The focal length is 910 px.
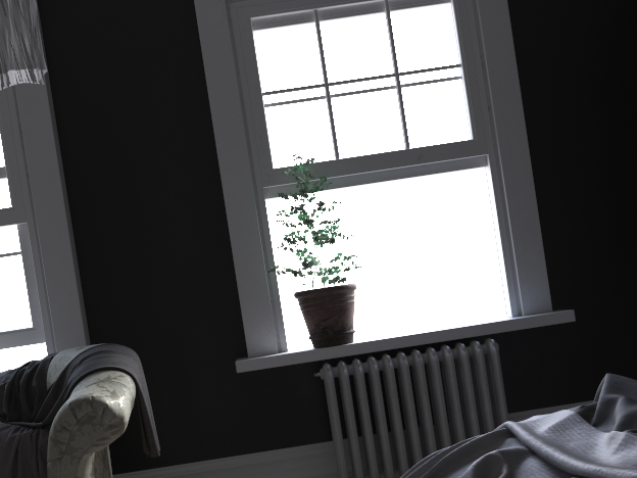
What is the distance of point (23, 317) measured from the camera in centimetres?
535

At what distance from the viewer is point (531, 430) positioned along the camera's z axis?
2.74 metres

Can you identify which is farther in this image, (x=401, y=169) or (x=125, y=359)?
(x=401, y=169)

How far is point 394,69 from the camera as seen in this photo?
5547mm

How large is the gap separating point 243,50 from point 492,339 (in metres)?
2.24

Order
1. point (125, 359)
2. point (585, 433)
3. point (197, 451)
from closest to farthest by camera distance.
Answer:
point (585, 433), point (125, 359), point (197, 451)

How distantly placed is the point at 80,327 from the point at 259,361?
42.8 inches

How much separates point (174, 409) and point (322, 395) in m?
0.90

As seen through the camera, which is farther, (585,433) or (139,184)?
(139,184)

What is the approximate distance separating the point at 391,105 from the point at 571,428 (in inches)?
125

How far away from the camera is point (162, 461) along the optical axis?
537 cm

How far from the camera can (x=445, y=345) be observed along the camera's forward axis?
5233mm

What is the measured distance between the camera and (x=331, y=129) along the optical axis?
5500 millimetres

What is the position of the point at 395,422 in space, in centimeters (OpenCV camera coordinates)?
(44, 104, 510)

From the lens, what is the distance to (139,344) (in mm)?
5411

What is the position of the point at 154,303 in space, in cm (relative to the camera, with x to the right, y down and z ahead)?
(-99, 39, 544)

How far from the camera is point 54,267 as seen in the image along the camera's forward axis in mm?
5278

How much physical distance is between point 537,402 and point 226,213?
223 centimetres

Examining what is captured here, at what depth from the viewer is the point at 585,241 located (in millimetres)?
5634

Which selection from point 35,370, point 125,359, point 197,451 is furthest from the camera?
point 197,451

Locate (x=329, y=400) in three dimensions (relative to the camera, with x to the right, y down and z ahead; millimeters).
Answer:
(62, 919, 5097)

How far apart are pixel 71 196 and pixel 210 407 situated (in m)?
1.52
